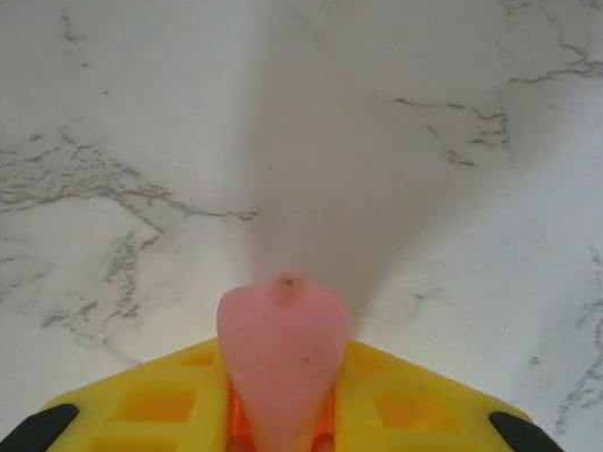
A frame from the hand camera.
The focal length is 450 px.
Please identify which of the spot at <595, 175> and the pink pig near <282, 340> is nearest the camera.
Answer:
The pink pig near <282, 340>.
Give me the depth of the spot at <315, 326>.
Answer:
7.8 cm.
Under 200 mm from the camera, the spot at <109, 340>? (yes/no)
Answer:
Yes.
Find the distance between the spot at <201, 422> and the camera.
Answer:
6.1 cm.
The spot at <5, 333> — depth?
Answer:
9.4 cm.
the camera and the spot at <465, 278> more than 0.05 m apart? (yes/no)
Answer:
Yes.
